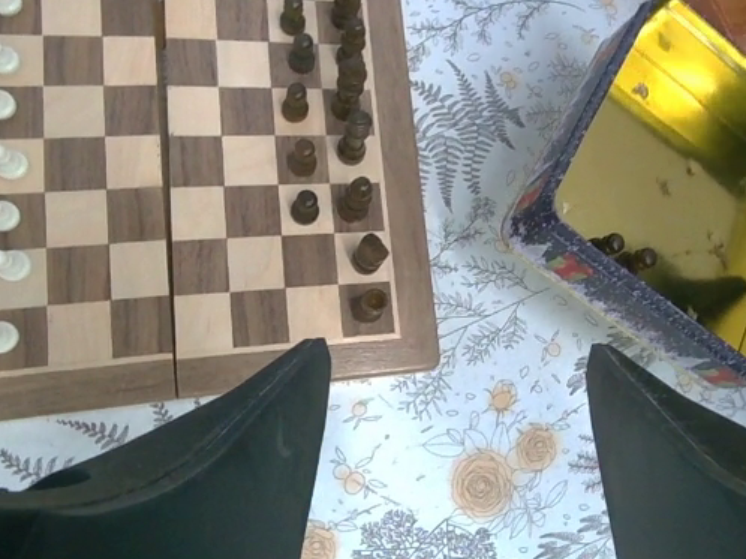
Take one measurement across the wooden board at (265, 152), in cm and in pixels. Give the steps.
Real span ≈ 14.2 cm
Endpoints: (170, 157), (415, 145)
Span in the image = √((415 − 170)² + (157 − 145)²) = 245 px
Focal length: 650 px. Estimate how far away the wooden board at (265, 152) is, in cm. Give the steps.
Depth = focal length × real span / span in the image = 650 × 14.2 / 245 = 37.7 cm
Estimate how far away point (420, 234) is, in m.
0.39
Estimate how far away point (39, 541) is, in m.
0.05
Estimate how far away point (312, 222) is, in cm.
37.3
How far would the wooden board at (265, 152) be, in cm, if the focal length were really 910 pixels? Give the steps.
Depth = focal length × real span / span in the image = 910 × 14.2 / 245 = 52.7 cm
